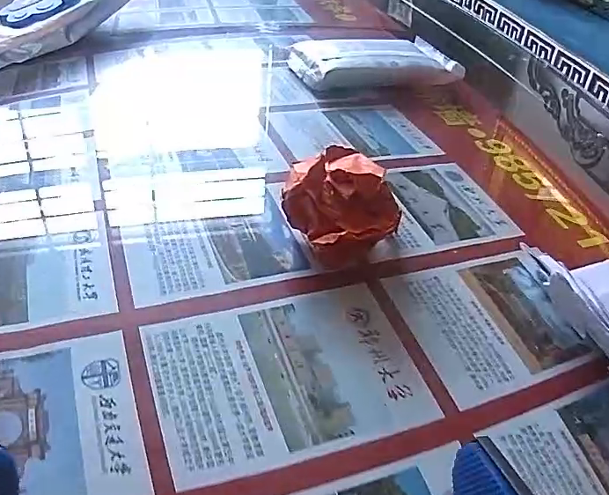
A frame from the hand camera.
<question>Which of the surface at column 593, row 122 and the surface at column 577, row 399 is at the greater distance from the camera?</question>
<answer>surface at column 593, row 122</answer>
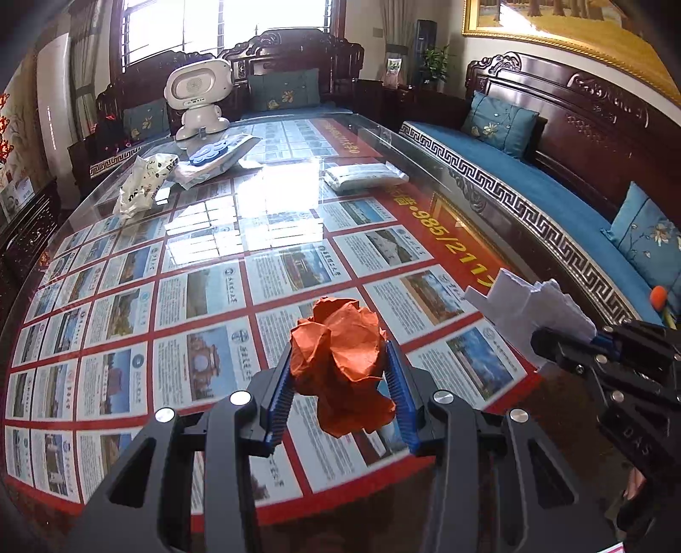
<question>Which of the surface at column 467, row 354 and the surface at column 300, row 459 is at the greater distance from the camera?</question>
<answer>surface at column 467, row 354</answer>
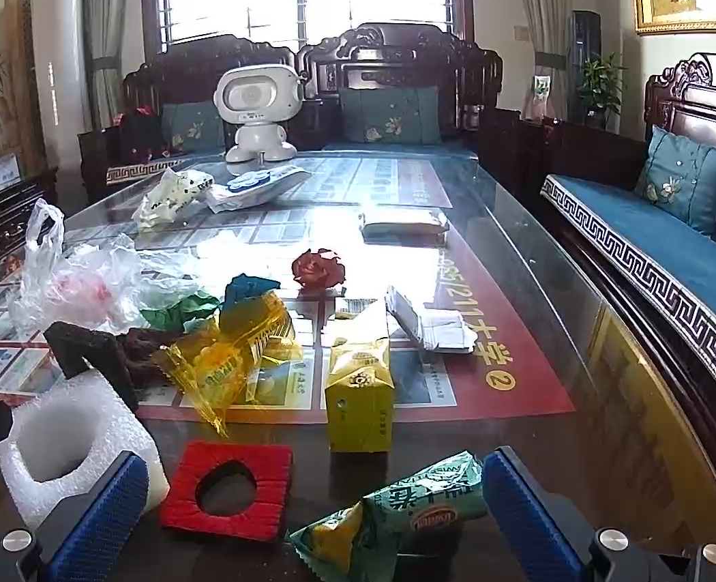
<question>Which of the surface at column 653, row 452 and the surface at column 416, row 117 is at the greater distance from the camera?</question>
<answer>surface at column 416, row 117</answer>
